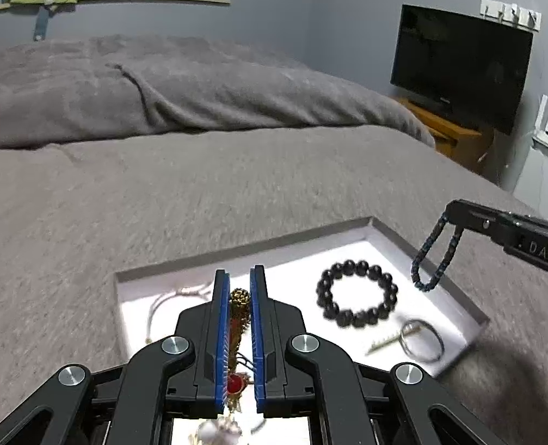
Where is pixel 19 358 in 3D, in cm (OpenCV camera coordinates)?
(-20.0, 11.6, 19.6)

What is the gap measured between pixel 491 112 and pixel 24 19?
2.482 meters

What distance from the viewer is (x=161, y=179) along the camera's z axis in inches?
18.29

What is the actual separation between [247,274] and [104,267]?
0.144 meters

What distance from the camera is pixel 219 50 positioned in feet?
3.555

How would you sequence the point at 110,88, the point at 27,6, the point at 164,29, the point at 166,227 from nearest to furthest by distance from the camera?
the point at 166,227, the point at 110,88, the point at 27,6, the point at 164,29

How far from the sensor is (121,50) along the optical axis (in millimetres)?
888

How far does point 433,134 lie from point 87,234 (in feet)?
4.258

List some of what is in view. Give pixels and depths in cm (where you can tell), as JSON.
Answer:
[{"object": "grey blanket", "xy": [24, 246], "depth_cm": 29.8}, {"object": "television", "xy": [459, 67], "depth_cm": 120.0}, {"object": "gold bar", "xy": [387, 340], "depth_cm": 27.4}, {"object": "dark blue bead strand", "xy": [435, 254]}, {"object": "black bead bracelet", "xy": [357, 292]}]

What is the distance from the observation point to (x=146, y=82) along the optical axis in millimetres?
586

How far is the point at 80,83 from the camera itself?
55.2 centimetres

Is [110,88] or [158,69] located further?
[158,69]

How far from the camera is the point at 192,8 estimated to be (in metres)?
1.823

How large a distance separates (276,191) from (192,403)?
0.423 m

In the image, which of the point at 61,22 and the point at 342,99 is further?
the point at 61,22

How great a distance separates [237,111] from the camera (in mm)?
668

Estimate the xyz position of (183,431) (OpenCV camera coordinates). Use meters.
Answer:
(-0.056, 0.141, 0.187)

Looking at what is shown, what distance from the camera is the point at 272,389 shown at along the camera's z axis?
0.069 meters
